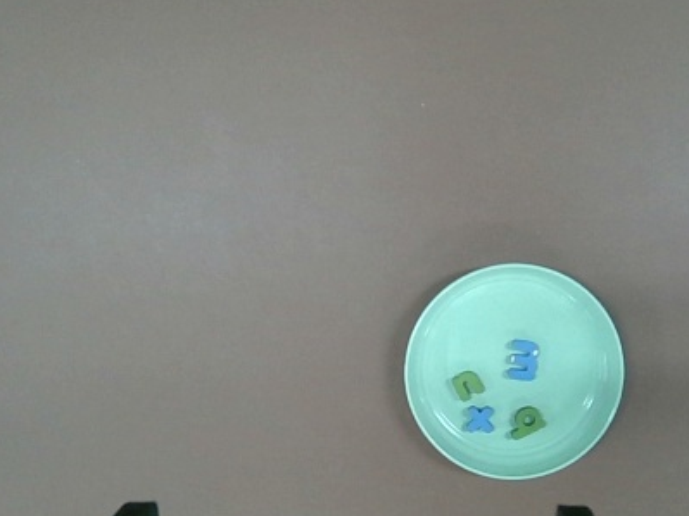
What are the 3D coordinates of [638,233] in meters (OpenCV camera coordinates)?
(0.276, -0.023, 0.609)

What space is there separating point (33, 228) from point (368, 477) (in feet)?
1.307

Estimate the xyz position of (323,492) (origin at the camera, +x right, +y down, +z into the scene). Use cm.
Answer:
(-1.9, 22.8, 64.2)

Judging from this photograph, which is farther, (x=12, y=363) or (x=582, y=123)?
(x=12, y=363)

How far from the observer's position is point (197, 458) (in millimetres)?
653

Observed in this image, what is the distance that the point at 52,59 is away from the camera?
657mm

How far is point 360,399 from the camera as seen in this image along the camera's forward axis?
2.089 feet

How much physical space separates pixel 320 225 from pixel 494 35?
0.783 feet

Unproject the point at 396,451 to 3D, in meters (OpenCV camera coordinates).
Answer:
(0.050, 0.186, 0.634)

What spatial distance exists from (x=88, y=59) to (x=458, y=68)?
1.132 ft

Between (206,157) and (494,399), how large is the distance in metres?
0.354

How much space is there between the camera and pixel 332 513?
64.1 centimetres

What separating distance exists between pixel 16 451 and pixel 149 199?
0.920ft

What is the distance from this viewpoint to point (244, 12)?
639mm

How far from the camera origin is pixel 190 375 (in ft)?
2.137

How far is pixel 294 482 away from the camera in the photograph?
64.4 cm

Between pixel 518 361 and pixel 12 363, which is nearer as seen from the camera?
pixel 518 361

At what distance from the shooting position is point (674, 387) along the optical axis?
0.608m

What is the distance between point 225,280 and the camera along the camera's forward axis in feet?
2.120

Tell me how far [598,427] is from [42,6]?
2.126 feet

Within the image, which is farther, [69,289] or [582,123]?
[69,289]
